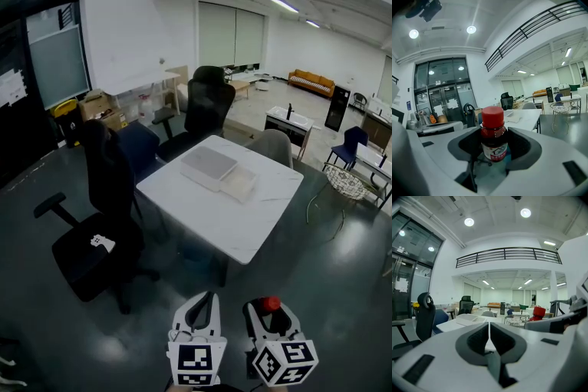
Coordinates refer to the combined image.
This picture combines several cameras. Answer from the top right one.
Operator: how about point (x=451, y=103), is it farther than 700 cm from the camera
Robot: no
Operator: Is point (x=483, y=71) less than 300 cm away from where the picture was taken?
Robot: no
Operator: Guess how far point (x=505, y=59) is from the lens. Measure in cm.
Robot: Estimated at 224.1 cm.
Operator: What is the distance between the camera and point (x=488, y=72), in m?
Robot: Somewhere near 3.849 m.
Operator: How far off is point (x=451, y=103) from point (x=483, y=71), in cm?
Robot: Roughly 277.7 cm.
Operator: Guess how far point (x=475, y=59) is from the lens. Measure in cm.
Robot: Roughly 351.1 cm.
